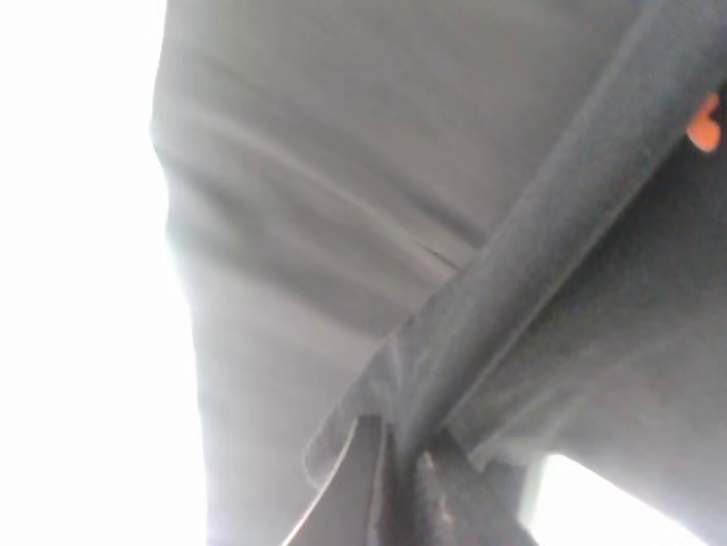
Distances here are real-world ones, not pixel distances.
| est. distance the spot at pixel (102, 331) to the spot at pixel (70, 497) | 7 centimetres |
| Distance (the spot at pixel (26, 378), the spot at pixel (39, 129)) | 11 centimetres |
| the spot at pixel (94, 92) z distance from camera | 27 centimetres |
